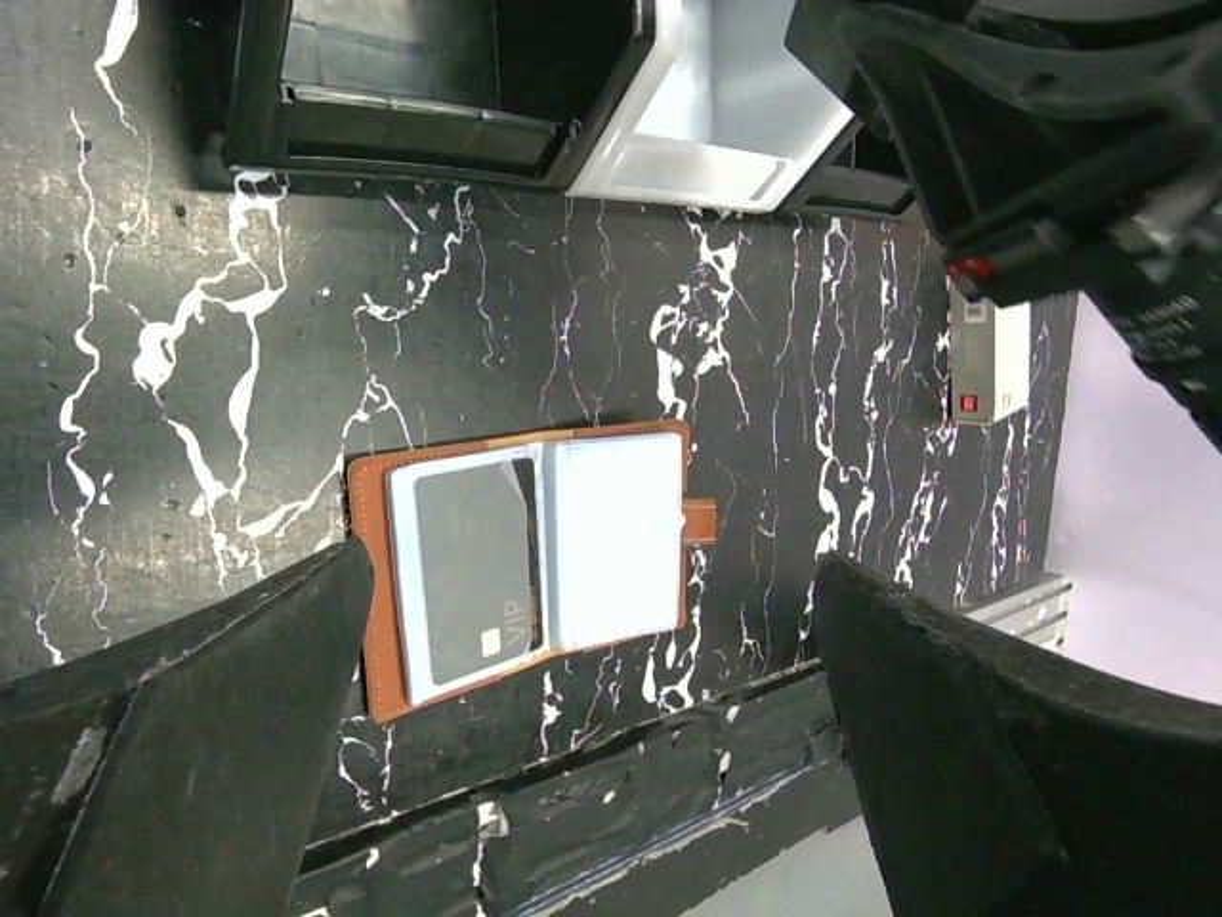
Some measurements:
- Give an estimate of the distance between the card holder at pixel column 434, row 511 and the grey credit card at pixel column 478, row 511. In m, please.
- Around 0.019 m.
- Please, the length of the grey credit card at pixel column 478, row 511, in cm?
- I'd say 8.3 cm.
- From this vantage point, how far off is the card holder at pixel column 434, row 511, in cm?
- The camera is 28.5 cm from the card holder at pixel column 434, row 511.
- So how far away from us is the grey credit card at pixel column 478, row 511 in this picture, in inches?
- The depth is 11.7 in.
